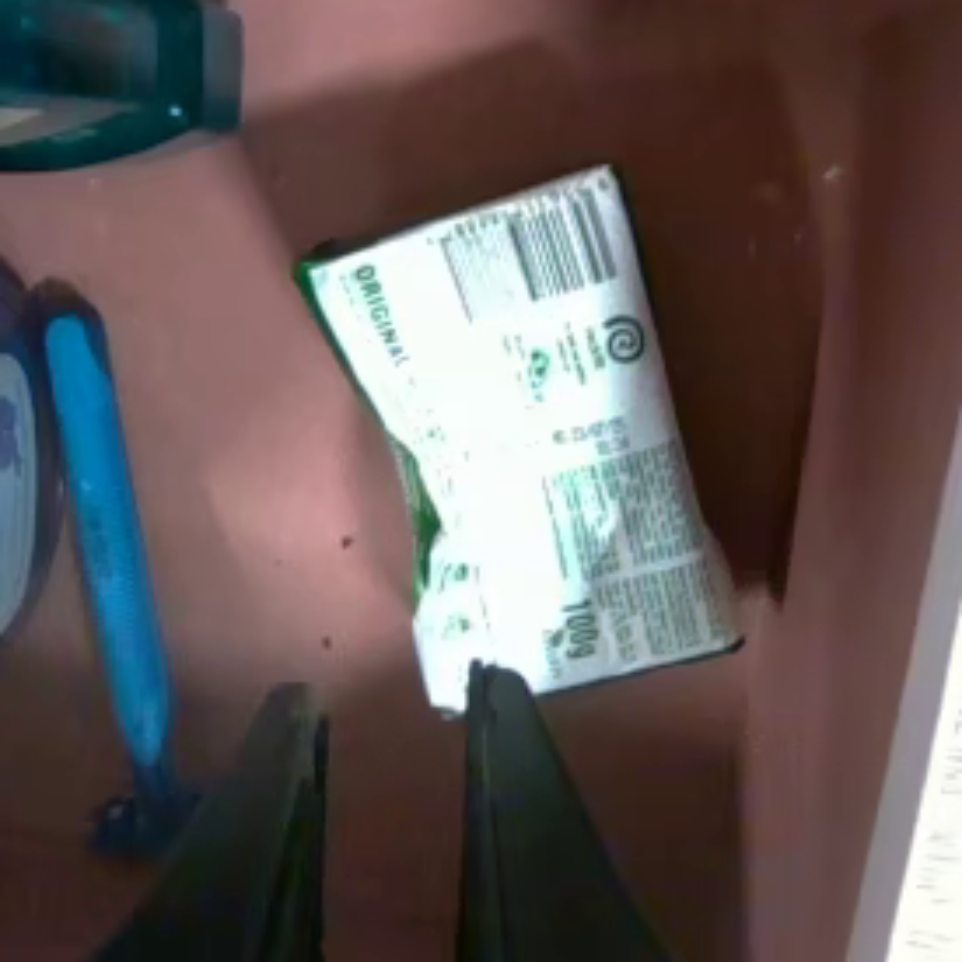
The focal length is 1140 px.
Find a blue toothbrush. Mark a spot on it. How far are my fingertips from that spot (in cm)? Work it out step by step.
Where the fingertips would meet: pixel (344, 745), depth ≈ 9.5 cm
Blue toothbrush: pixel (141, 820), depth ≈ 24.3 cm
Ahead = object depth - fingertip depth = 24.3 - 9.5 = 14.8 cm
Right of the fingertips ≈ -4.4 cm
Down from the fingertips ≈ 7.1 cm
Total distance = sqrt(ahead^2 + right^2 + down^2) = sqrt(14.8^2 + (-4.4)^2 + 7.1^2) = 17.0 cm
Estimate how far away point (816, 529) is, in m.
0.20
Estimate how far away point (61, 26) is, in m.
0.15
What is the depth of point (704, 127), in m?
0.20
